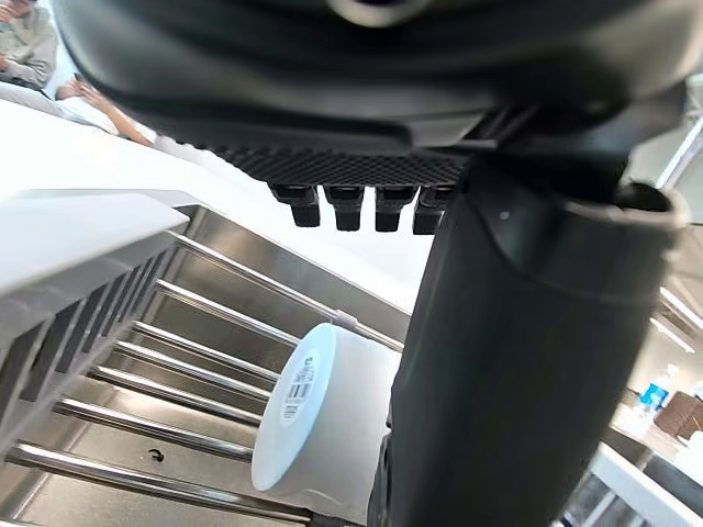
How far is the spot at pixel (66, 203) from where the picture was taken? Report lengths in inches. 5.2 in.
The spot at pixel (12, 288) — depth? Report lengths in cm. 7.8 cm.
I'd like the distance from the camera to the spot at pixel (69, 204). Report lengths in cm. 13.2 cm.
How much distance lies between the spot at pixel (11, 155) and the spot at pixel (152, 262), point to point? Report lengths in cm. 11.8 cm.
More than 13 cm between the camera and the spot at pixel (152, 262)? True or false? True.
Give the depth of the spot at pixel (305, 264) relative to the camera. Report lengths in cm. 32.9 cm.
